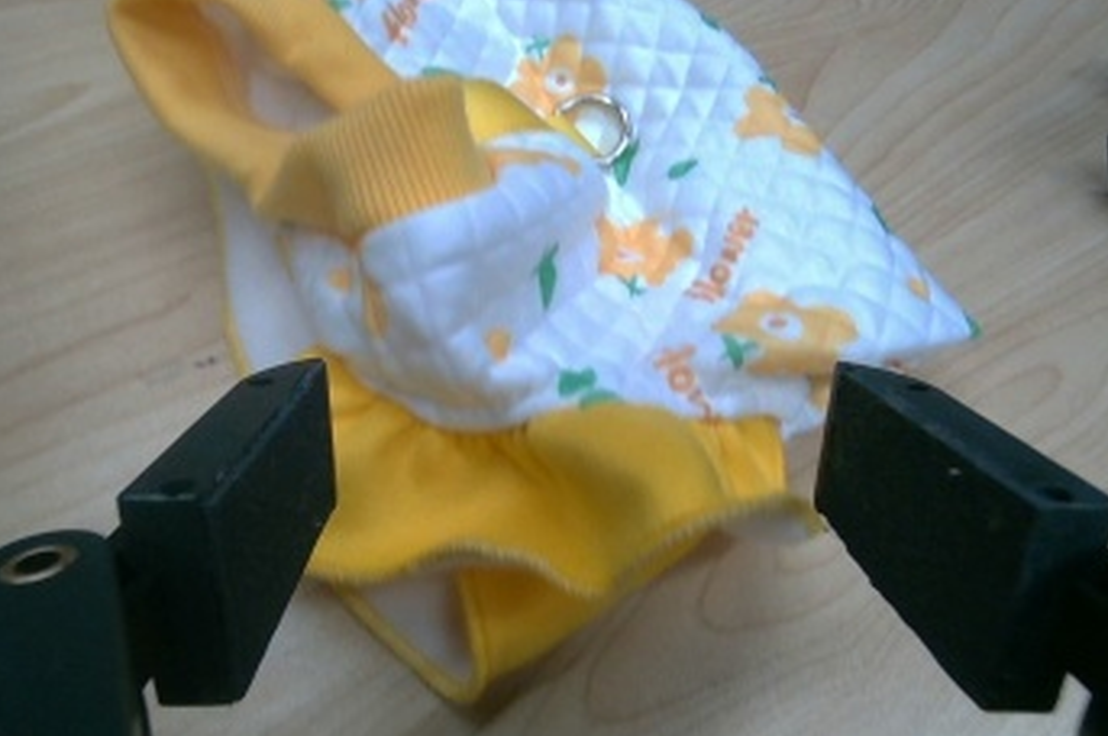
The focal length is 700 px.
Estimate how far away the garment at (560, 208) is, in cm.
17.8
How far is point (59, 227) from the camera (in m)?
0.180
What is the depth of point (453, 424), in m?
0.130
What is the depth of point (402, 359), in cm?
12.3
